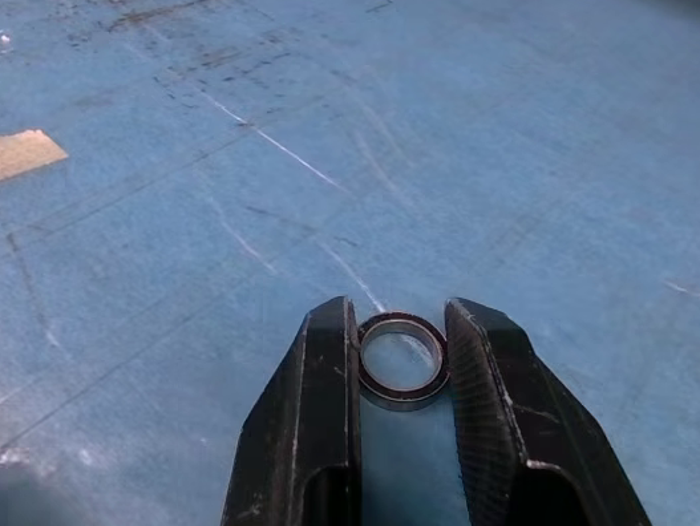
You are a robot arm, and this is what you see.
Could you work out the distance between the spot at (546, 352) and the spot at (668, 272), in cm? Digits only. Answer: 4.9
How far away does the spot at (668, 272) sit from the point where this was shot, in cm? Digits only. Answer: 13.5
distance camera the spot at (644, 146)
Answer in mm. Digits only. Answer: 173
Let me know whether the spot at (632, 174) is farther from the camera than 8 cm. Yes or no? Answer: yes
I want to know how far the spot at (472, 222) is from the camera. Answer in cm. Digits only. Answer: 13.8
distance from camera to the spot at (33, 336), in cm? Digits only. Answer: 9.9
